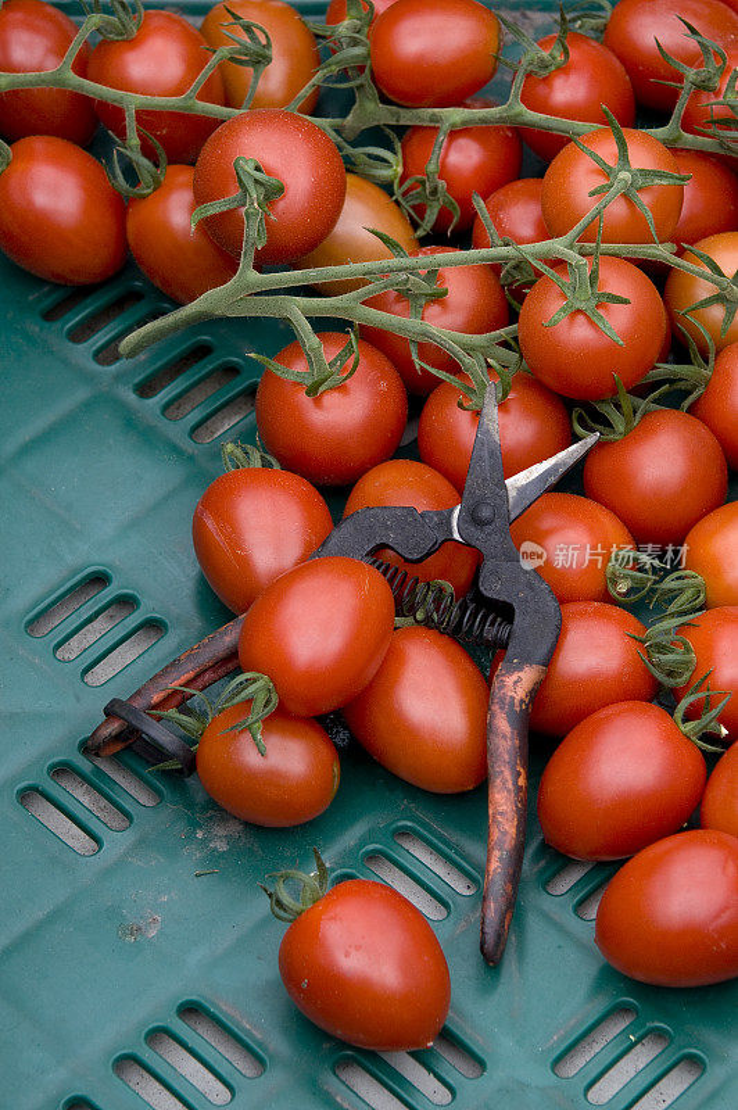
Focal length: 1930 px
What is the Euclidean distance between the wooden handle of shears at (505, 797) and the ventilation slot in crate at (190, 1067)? 135 mm
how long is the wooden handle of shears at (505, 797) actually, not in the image 98 mm
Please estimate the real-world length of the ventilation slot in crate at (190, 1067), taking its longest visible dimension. 33 mm
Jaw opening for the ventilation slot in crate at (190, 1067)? 8 mm
